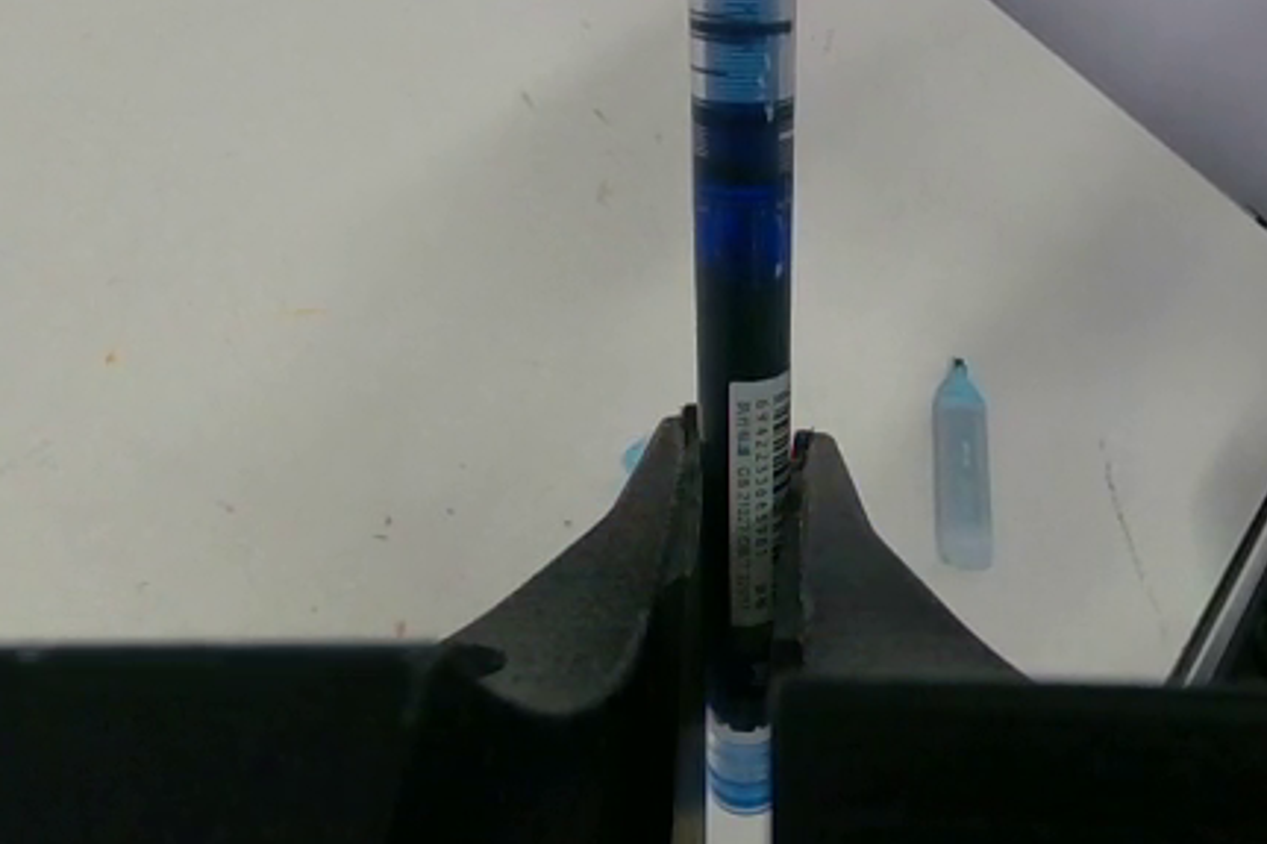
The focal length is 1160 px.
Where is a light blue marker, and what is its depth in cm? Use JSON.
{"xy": [962, 439], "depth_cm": 52.9}
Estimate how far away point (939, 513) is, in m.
0.513
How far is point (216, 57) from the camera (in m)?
0.508
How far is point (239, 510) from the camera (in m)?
0.415
